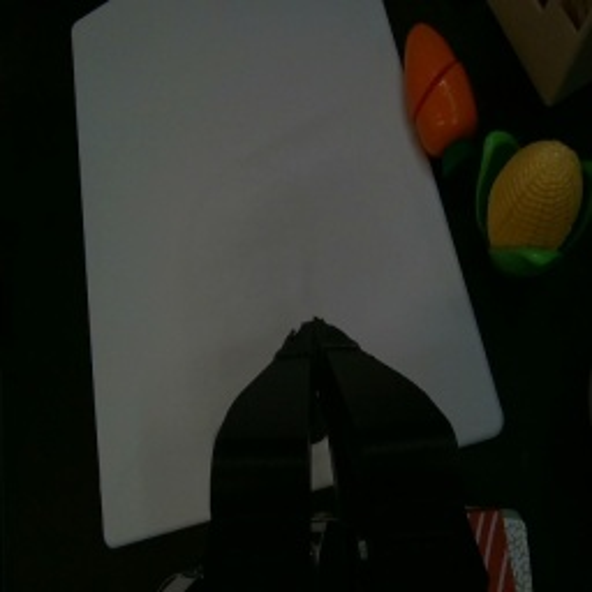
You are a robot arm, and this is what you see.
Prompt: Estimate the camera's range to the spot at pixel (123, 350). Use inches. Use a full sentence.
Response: From the lens, the spot at pixel (123, 350) is about 11.1 inches away.

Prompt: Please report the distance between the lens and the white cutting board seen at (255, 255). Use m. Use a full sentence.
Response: The depth of the white cutting board seen at (255, 255) is 0.268 meters.

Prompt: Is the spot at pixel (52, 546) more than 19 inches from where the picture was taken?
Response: no

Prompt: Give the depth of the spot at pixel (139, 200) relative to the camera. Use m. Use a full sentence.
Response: The camera is separated from the spot at pixel (139, 200) by 0.305 meters.

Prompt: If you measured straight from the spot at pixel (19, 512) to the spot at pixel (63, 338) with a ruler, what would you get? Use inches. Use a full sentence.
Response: The 3D distance between the spot at pixel (19, 512) and the spot at pixel (63, 338) comes to 4.0 inches.

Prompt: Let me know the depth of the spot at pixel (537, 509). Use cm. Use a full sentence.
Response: The spot at pixel (537, 509) has a depth from the camera of 19.6 centimeters.

